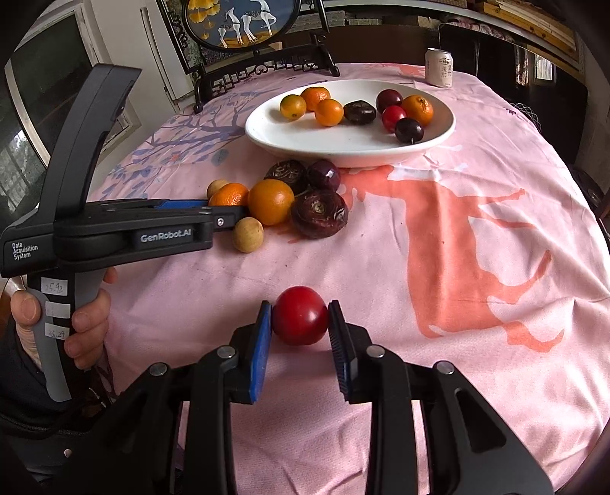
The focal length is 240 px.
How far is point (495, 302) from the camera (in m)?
0.108
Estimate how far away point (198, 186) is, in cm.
25.0
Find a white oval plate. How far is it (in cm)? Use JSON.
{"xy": [304, 138], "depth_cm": 25.3}
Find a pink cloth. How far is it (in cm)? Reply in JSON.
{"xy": [469, 255], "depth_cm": 13.2}
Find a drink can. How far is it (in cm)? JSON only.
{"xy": [441, 78], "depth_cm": 33.2}
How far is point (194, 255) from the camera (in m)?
0.184
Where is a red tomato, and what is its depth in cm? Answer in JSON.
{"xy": [299, 318], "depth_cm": 10.8}
